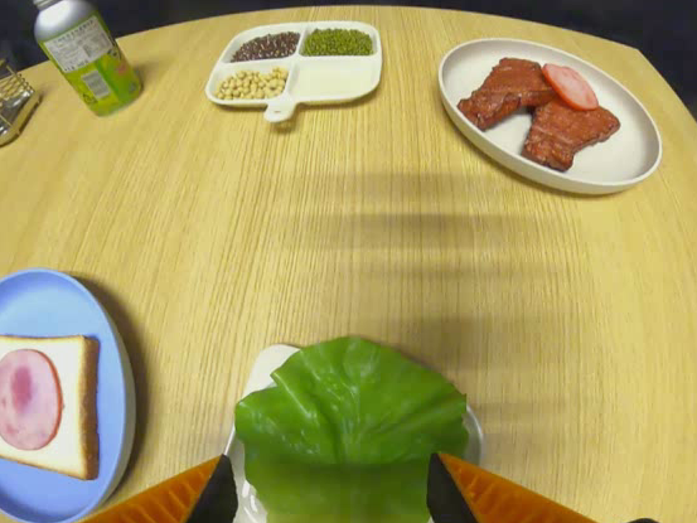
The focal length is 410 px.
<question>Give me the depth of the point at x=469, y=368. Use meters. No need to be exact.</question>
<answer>0.22</answer>
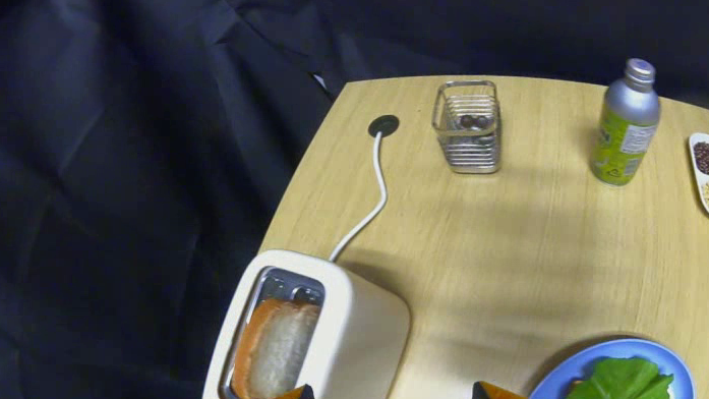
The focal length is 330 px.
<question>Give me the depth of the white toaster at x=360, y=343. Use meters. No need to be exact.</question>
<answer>0.25</answer>
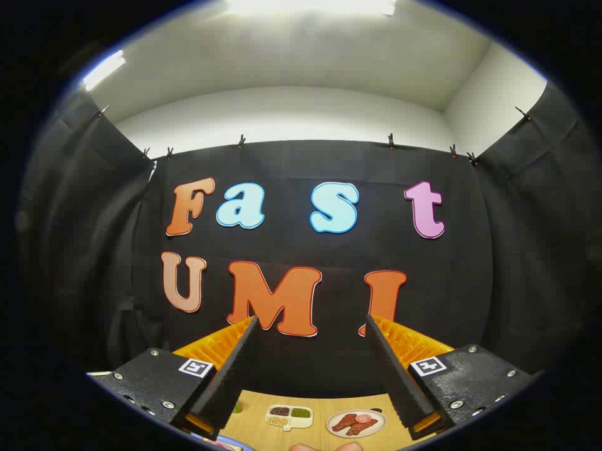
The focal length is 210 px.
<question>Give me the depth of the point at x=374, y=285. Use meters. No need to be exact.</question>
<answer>0.65</answer>
